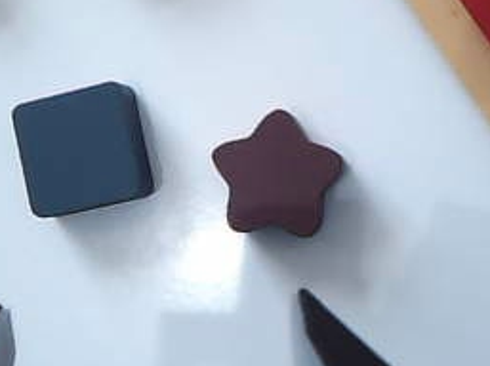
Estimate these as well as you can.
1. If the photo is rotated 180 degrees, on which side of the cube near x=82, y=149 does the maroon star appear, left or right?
Left
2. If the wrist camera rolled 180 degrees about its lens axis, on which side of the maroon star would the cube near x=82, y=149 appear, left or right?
Right
